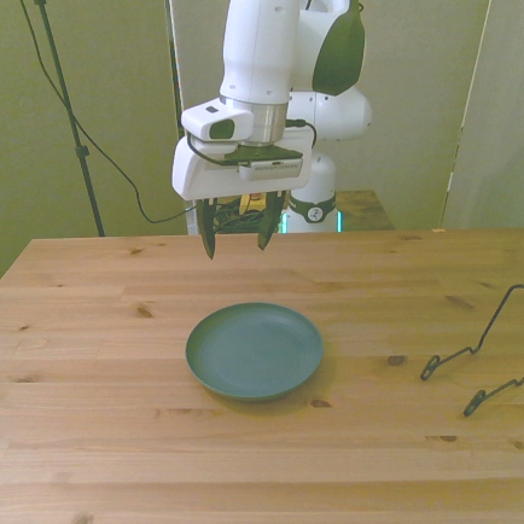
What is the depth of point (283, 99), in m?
0.57
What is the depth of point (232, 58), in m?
0.54
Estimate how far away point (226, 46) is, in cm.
54.5
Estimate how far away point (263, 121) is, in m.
0.57
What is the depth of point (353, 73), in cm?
60.7
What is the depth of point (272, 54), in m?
0.53
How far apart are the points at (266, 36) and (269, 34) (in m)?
0.005
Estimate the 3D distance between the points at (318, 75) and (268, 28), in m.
0.12
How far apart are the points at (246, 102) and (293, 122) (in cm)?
10.0
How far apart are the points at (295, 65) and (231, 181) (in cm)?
16.7
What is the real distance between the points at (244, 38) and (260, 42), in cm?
1.8
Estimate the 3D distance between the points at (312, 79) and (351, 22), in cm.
7.9
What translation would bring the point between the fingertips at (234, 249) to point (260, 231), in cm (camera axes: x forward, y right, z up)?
0.7, 3.8, 2.7
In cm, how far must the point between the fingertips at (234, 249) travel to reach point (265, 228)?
5.4
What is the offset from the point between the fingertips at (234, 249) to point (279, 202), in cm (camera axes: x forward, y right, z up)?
-2.0, 6.5, 6.7
